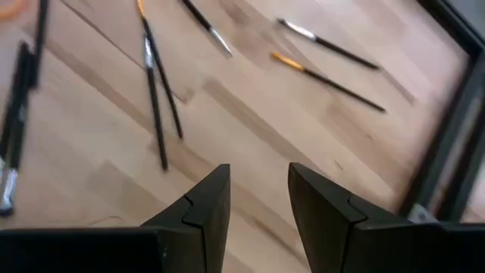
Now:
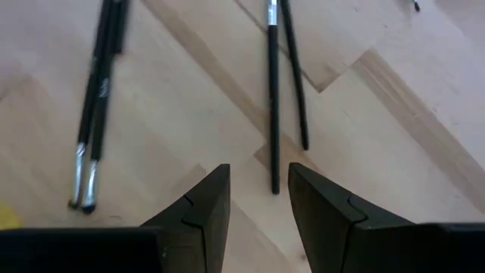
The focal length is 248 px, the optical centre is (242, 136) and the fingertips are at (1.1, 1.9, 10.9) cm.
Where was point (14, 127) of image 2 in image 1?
out of view
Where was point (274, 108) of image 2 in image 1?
[157, 115]
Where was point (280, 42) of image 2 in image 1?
[155, 76]
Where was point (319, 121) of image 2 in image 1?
[188, 121]
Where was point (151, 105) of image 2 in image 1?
[63, 122]
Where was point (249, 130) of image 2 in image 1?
[140, 131]
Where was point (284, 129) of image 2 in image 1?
[165, 128]
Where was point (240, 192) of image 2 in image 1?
[139, 174]
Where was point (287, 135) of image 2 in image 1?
[168, 132]
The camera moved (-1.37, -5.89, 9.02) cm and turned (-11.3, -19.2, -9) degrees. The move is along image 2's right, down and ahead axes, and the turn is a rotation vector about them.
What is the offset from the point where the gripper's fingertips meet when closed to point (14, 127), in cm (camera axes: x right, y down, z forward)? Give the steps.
Same point in image 1: out of view, so can't triangulate
Depth ≈ 16.9 cm
Right of the camera ≈ -15.8 cm
Down from the camera ≈ -0.6 cm
Offset = (right, down, depth) - fingertips = (-15.8, -0.6, 16.9) - (1.1, 1.9, 10.9) = (-16.9, -2.5, 6.0) cm
Between the fingers? no
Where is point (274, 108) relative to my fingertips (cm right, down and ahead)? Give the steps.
Same point in image 1: (157, 115)
Lens distortion: small
Corrected for the turn = (157, 115) rotated by (11.3, 19.2, 9) degrees = (250, 60)
Parallax in y = 60 - 108 = -48 px
Pixels from centre = 60 - 136 = -76 px
Depth = (focal length × move down - pixels from centre × move ahead) / parallax = (248 × (-5.89) - (-76) × 9.02) / (-48) = (-1460.72 - (-685.52)) / (-48) = -775.2 / (-48) = 16.2 cm
Right of the camera = (x - centre x) × depth / focal length = (274 - 242) × 16.2 / 248 = 2.1 cm
Down from the camera = (y - centre y) × depth / focal length = (108 - 136) × 16.2 / 248 = -1.8 cm
Offset = (right, down, depth) - fingertips = (2.1, -1.8, 16.2) - (1.1, 1.9, 10.9) = (1.0, -3.7, 5.3) cm
Between the fingers? no
